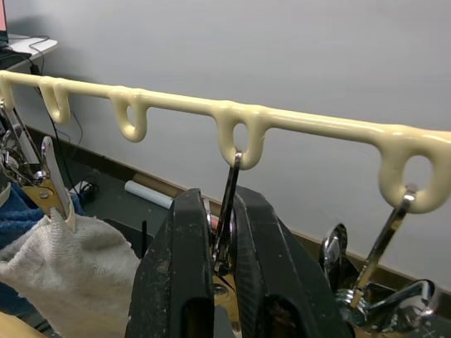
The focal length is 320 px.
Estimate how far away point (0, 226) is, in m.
0.181
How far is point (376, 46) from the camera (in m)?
0.654
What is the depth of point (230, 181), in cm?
9.0
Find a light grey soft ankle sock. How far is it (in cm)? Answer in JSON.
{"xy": [75, 275], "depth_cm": 17.4}
